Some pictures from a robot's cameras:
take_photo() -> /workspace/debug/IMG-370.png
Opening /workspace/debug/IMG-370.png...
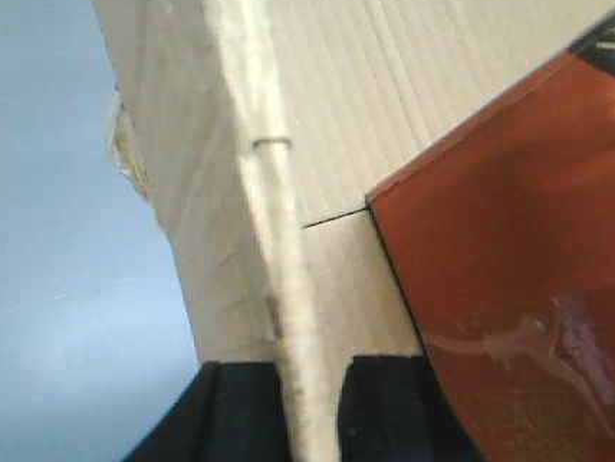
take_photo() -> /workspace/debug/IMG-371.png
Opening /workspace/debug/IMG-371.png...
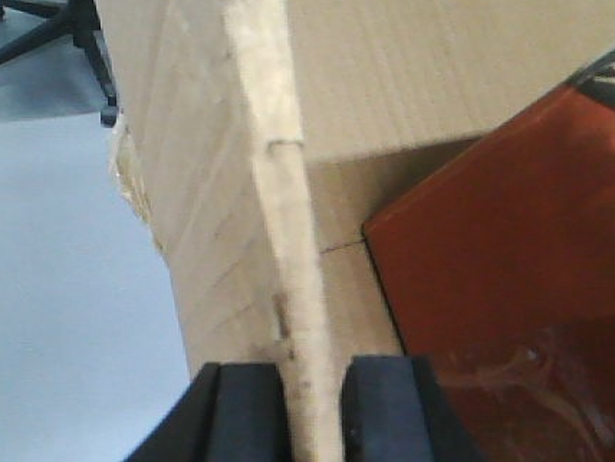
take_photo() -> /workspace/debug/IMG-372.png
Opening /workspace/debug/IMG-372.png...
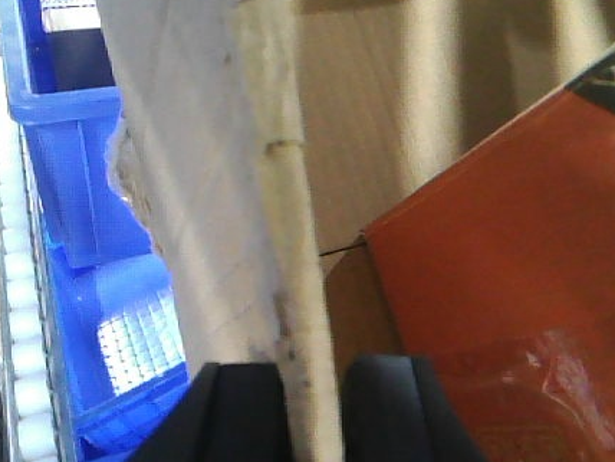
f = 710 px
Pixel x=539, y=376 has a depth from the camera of 251 mm.
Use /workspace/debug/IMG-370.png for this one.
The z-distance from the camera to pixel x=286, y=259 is 97 mm.
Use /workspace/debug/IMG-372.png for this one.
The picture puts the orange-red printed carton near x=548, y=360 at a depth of 247 mm.
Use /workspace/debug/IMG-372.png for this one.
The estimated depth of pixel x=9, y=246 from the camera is 602 mm.
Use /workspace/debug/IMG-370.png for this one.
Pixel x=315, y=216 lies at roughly 283 mm from the camera.
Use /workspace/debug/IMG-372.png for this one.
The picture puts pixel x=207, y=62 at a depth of 107 mm.
